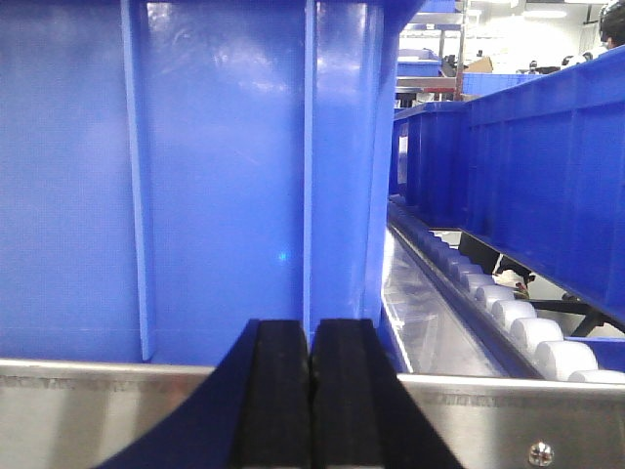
Query: From this vantage point, how far off is the surface at (x=217, y=301)?
Result: 0.197 m.
Query: How far does the camera sit from the surface at (x=158, y=191)?
Result: 0.186 m.
Query: Between the surface at (x=604, y=266) and the surface at (x=45, y=316), which is nearer the lens?
Result: The surface at (x=45, y=316).
